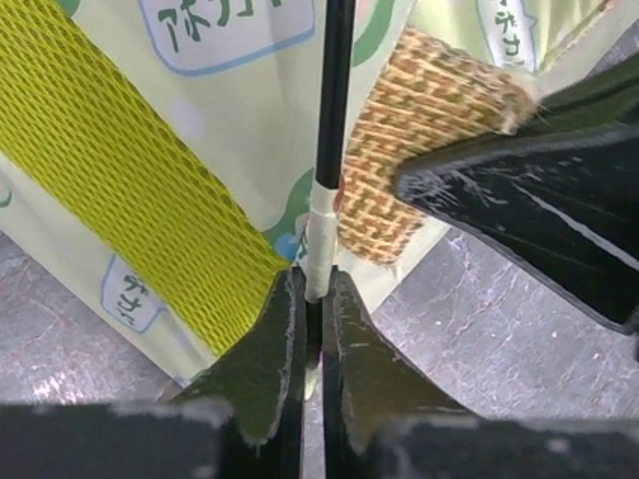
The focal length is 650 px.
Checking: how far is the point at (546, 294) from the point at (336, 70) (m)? 0.250m
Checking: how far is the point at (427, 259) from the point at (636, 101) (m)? 0.167m
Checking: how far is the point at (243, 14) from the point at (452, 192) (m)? 0.089m
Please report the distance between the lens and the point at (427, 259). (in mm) 309mm
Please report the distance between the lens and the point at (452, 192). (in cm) 19.1cm
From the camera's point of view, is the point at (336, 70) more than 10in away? no
